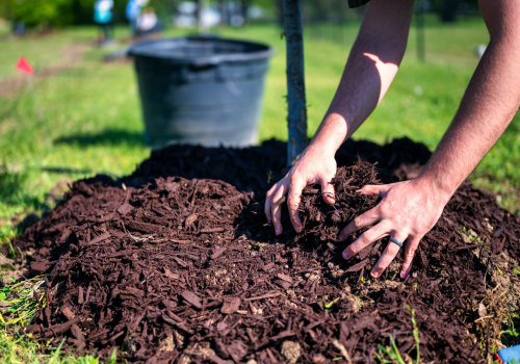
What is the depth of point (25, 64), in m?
5.391
